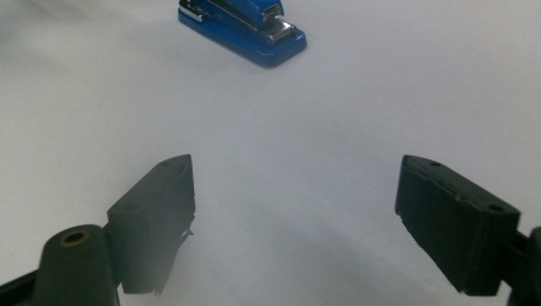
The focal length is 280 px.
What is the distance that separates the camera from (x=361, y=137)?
0.172 meters

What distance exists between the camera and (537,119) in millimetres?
172

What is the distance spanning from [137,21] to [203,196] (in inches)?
8.83

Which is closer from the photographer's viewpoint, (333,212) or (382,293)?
(382,293)

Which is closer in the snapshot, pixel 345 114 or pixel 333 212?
pixel 333 212

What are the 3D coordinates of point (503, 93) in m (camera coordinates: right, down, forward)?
(0.159, -0.040, 0.188)

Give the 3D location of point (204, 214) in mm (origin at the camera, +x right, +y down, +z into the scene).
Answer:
(-34, 33, 145)

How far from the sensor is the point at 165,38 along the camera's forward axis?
25.4 centimetres

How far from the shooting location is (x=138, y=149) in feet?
0.572

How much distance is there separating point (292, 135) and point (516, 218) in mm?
122

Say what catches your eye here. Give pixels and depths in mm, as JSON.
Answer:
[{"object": "stapler", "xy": [246, 26], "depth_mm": 225}]

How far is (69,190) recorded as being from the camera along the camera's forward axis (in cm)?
15.8

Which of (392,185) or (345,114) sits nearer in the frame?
(392,185)

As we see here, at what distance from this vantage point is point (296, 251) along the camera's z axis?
0.431 ft

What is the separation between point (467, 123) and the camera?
0.570ft

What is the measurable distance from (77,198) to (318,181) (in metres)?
0.136

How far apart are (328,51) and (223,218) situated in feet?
0.533

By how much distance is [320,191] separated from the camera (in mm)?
150
